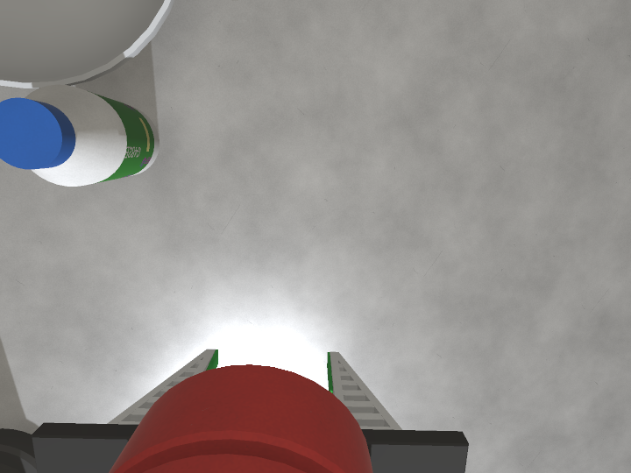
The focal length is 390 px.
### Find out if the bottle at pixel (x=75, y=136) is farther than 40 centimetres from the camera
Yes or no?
No

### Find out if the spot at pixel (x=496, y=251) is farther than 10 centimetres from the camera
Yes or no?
Yes

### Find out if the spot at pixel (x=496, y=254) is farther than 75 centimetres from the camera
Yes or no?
No

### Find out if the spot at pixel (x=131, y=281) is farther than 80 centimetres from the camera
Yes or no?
No

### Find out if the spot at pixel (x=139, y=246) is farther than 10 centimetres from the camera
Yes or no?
Yes

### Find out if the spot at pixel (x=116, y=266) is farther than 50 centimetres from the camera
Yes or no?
No

